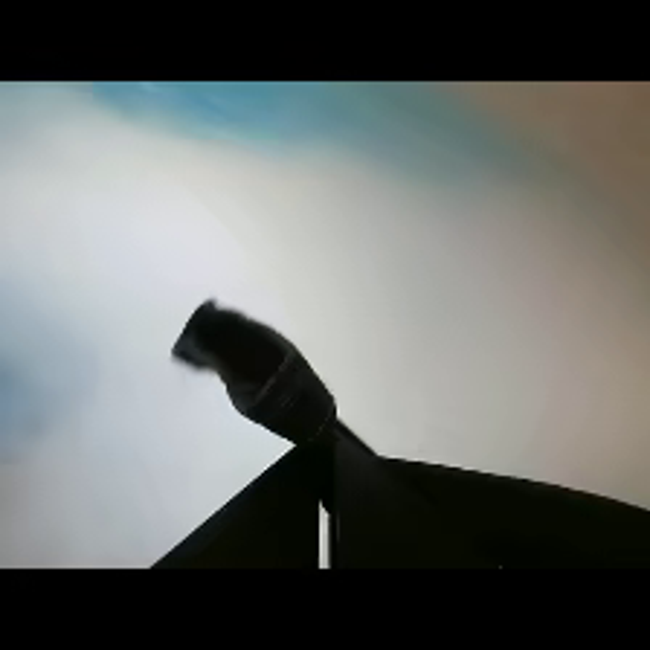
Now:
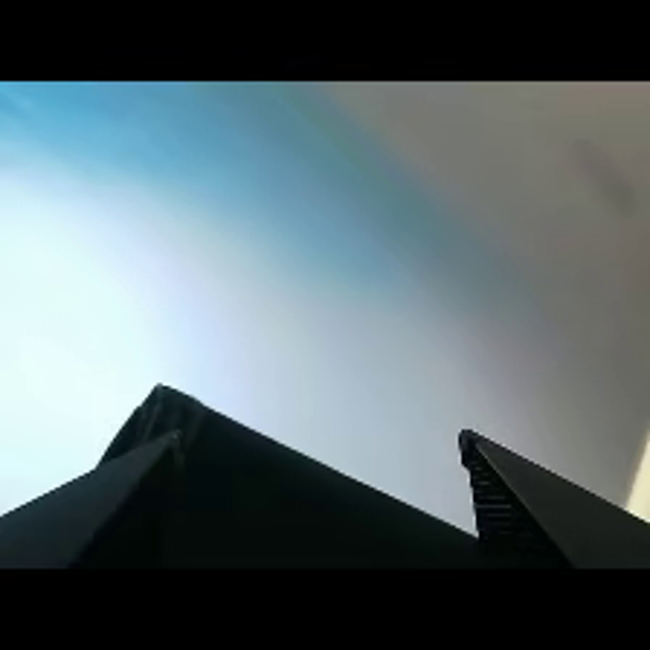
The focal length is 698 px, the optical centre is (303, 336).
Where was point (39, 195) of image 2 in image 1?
[245, 150]
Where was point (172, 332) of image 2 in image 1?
[334, 224]
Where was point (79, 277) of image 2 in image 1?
[274, 197]
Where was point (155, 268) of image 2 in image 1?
[318, 186]
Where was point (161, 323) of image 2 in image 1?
[326, 220]
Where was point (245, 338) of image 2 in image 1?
[380, 224]
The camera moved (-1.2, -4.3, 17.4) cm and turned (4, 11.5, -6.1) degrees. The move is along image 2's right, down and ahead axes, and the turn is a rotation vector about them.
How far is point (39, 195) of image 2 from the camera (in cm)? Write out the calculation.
Same point in image 1: (245, 150)
Lens distortion: small
With the camera's turn undone = (245, 150) rotated by (-4, -11.5, 6.1) degrees = (120, 183)
Shift in x = 120 - 39 = 81 px
Pixels from centre = 120 - 303 = -183 px
Depth = (focal length * move right - pixels from centre * move ahead) / shift = (698 * (-1.2) - (-183) * 17.4) / 81 = (-837.6 - (-3184.2)) / 81 = 2346.6 / 81 = 29.0 cm
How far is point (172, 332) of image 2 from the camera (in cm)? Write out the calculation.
Same point in image 1: (334, 224)
Lens distortion: small
With the camera's turn undone = (334, 224) rotated by (-4, -11.5, 6.1) degrees = (203, 269)
Shift in y = 269 - 332 = -63 px
Pixels from centre = 269 - 336 = -67 px
Depth = (focal length * move down - pixels from centre * move ahead) / shift = (698 * (-4.3) - (-67) * 17.4) / (-63) = (-3001.4 - (-1165.8)) / (-63) = -1835.6 / (-63) = 29.1 cm
